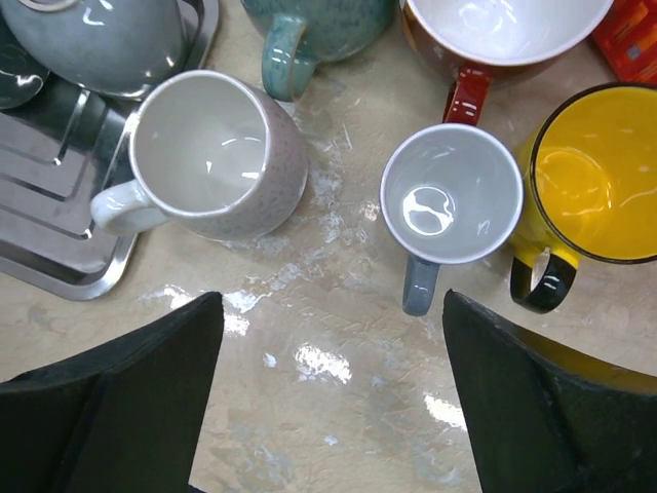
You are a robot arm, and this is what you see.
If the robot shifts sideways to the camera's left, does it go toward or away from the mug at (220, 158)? Toward.
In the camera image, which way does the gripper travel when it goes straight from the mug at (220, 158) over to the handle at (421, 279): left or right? Right.
